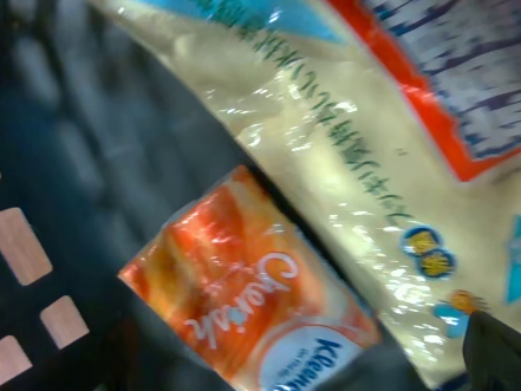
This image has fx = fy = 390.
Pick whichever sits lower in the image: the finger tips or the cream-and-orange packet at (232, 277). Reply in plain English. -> In the image, the finger tips appear lower than the cream-and-orange packet at (232, 277).
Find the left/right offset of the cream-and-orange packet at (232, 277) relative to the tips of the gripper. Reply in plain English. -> The arm's lateral step to align the jaws with the cream-and-orange packet at (232, 277) is 0.9 inches to the left.
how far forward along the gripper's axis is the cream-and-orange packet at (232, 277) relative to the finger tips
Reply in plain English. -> Along the gripper's pointing direction, the cream-and-orange packet at (232, 277) lies ahead of the fingertips by 1.2 inches.
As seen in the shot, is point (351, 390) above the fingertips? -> No.
